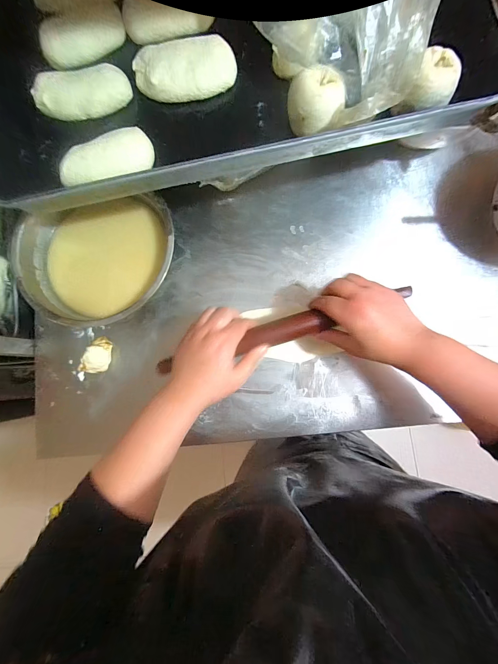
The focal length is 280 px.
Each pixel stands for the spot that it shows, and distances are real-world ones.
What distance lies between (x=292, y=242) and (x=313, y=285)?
3.09 inches

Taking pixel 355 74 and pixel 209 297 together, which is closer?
pixel 355 74

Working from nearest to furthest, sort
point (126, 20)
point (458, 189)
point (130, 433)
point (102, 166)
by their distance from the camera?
point (130, 433)
point (102, 166)
point (126, 20)
point (458, 189)

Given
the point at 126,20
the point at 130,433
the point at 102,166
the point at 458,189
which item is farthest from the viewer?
the point at 458,189

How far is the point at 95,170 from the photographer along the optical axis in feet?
1.11

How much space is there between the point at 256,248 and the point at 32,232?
326 millimetres

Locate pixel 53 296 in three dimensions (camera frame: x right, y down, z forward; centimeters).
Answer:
(-28.7, -5.2, 41.7)

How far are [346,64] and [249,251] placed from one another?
24.4 cm

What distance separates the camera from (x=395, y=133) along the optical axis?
0.33 m

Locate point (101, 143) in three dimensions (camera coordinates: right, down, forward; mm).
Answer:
(-174, -222, 335)

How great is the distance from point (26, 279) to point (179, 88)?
0.32 m

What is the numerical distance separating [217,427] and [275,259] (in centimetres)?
27.4

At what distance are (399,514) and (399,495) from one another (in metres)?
0.02

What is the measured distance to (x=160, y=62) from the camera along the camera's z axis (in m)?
0.35

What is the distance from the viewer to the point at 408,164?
0.46 metres

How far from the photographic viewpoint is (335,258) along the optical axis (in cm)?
44.4

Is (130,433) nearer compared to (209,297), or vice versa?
(130,433)

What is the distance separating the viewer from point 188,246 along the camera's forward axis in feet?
1.51

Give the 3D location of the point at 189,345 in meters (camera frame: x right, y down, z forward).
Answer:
(-0.069, 0.016, 0.328)

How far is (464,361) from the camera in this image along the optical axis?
277 millimetres

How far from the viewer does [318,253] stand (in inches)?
17.61

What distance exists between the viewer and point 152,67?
13.95 inches

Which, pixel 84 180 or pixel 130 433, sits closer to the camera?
pixel 130 433
